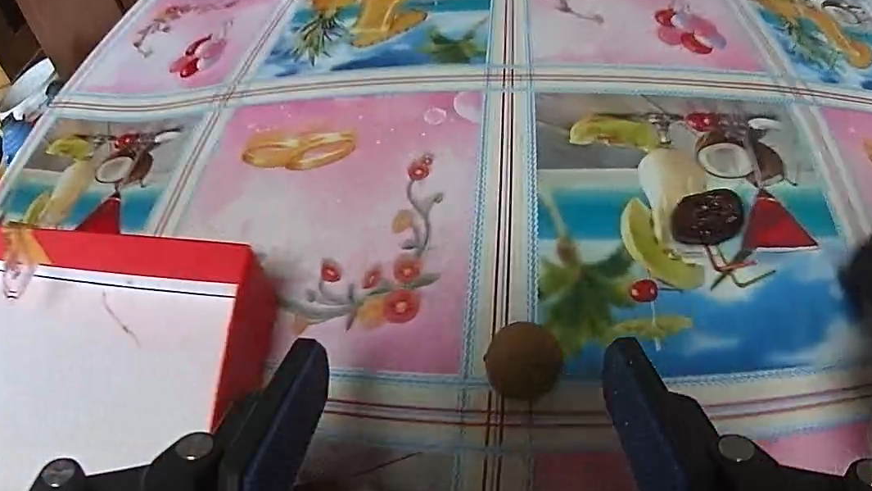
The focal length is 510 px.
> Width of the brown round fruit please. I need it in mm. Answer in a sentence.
A gripper closing on the brown round fruit needs an opening of about 21 mm.
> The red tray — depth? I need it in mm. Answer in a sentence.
The photo places the red tray at a depth of 136 mm.
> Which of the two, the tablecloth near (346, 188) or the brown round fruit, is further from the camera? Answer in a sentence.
Between the tablecloth and the brown round fruit, the one lying at greater depth is the tablecloth.
